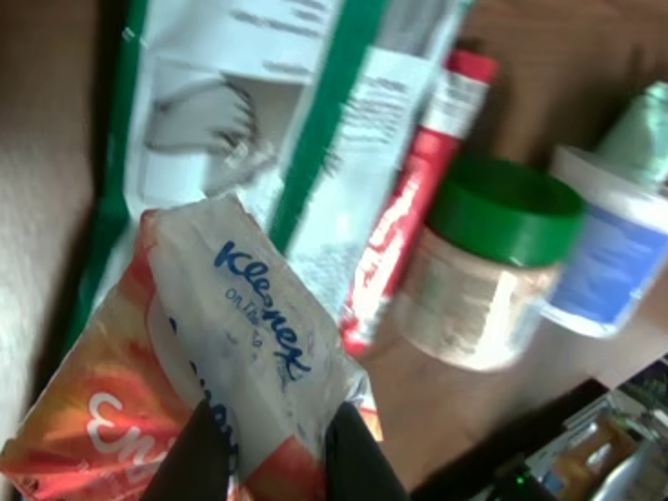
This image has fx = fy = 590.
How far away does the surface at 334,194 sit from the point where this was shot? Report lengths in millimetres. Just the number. 224
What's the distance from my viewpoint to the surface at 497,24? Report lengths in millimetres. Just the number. 260
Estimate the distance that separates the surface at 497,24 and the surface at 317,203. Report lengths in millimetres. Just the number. 119
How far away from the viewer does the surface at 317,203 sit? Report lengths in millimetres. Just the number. 220
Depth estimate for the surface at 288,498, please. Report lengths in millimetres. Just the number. 78
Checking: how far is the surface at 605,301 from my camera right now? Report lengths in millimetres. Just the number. 325
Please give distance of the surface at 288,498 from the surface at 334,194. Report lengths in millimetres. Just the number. 156
